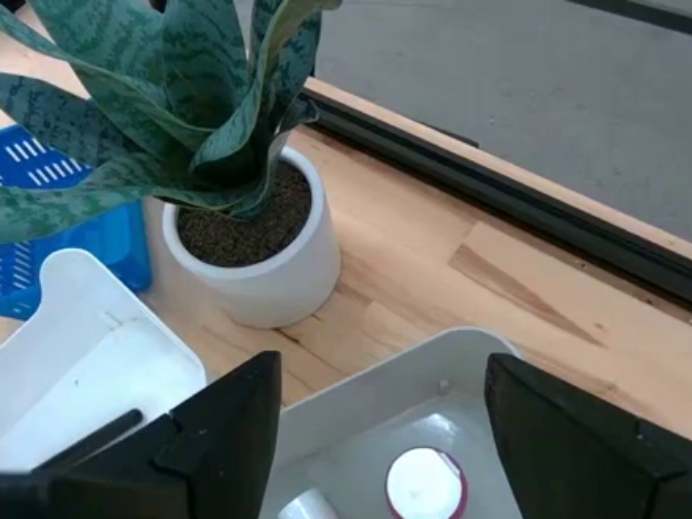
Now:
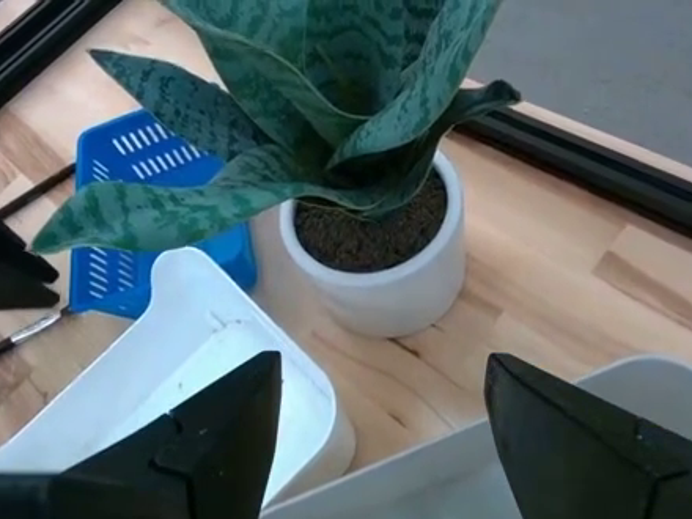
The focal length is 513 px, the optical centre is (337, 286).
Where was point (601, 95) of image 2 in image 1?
[503, 107]
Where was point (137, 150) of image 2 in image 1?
[32, 157]
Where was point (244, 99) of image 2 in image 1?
[113, 112]
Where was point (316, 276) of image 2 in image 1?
[196, 272]
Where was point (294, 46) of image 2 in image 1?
[158, 66]
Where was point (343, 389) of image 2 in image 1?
hidden
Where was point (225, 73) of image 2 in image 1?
[92, 89]
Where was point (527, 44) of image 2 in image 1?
[436, 59]
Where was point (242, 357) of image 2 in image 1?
[137, 353]
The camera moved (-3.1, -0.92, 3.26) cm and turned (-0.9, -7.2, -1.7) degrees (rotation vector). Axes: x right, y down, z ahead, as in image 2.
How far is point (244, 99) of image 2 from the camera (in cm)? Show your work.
Match in image 1: (113, 112)
Lens distortion: small
Corrected for the turn = (113, 112) rotated by (0.9, 7.2, 1.7) degrees = (190, 106)
Shift in x = 190 - 244 = -54 px
Pixels from centre = 190 - 337 = -147 px
Depth = (focal length × move right - pixels from centre × move ahead) / shift = (513 × (-3.1) - (-147) × 3.26) / (-54) = (-1590.3 - (-479.22)) / (-54) = -1111.08 / (-54) = 20.6 cm
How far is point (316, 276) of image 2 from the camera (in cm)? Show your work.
Match in image 1: (196, 272)
Lens distortion: small
Corrected for the turn = (196, 272) rotated by (0.9, 7.2, 1.7) degrees = (264, 261)
Shift in x = 264 - 316 = -52 px
Pixels from centre = 264 - 337 = -73 px
Depth = (focal length × move right - pixels from centre × move ahead) / shift = (513 × (-3.1) - (-73) × 3.26) / (-52) = (-1590.3 - (-237.98)) / (-52) = -1352.32 / (-52) = 26.0 cm
